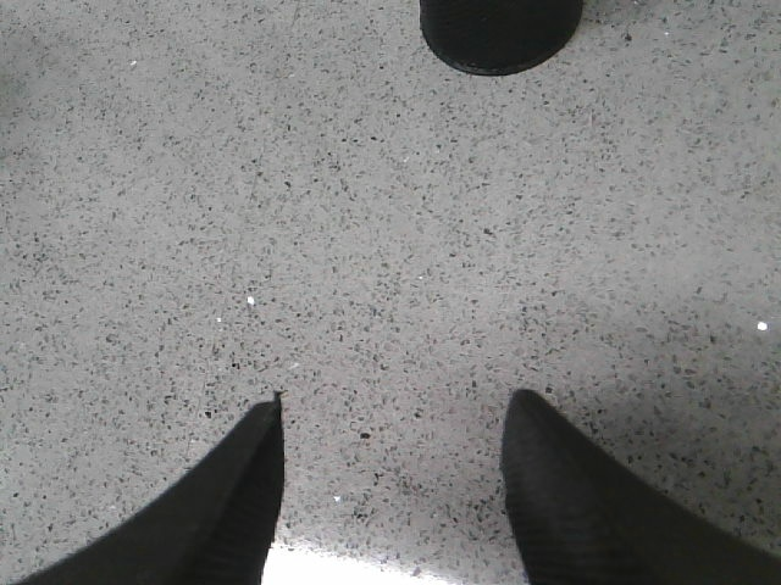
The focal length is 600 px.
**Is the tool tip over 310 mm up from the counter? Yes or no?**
no

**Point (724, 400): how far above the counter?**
0 mm

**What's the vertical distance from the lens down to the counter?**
253 mm

